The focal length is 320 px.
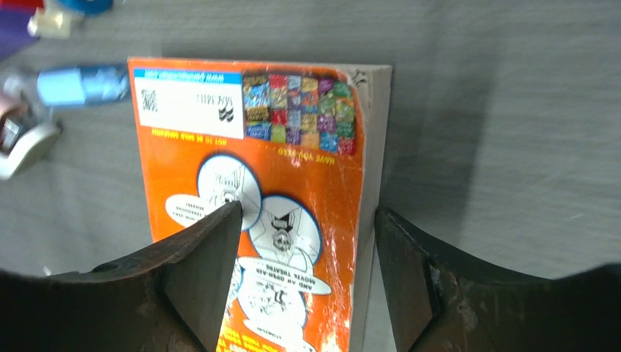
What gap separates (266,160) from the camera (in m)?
0.136

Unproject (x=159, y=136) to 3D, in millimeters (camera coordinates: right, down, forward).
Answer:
(-76, -20, 157)

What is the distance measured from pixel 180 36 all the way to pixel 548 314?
0.622 ft

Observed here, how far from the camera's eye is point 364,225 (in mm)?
135

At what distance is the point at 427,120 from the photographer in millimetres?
132

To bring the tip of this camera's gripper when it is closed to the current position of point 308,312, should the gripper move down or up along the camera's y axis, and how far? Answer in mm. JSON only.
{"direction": "down", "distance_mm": 48}

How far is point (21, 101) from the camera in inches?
8.80

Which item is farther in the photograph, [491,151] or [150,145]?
[150,145]

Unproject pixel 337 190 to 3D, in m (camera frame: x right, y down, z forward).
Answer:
(0.010, 0.005, 0.126)

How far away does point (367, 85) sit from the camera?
11.1 cm

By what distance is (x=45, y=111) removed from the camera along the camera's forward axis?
0.235 m

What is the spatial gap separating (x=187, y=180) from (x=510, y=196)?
145 millimetres

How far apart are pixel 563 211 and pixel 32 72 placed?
0.337m

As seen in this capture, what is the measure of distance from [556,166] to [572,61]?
0.122 ft

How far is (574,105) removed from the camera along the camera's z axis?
11.0 cm

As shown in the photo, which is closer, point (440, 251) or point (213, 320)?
point (440, 251)

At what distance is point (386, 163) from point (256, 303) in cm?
9.7

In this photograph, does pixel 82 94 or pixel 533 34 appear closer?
pixel 533 34

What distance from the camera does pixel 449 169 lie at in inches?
5.26

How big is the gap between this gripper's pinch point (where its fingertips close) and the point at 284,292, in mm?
41

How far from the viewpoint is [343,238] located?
0.431 feet

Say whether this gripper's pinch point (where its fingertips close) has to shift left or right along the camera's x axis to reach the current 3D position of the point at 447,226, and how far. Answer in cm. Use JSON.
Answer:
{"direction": "right", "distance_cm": 6.4}

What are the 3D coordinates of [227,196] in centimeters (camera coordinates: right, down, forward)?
(-4.0, 0.9, 15.0)

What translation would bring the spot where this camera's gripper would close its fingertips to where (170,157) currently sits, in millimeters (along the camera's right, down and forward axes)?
(-68, -27, 8)

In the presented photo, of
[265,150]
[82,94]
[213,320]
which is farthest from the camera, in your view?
[82,94]

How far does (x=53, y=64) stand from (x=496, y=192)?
0.943ft

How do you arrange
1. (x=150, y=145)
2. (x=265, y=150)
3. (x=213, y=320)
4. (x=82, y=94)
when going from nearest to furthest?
(x=213, y=320)
(x=265, y=150)
(x=150, y=145)
(x=82, y=94)
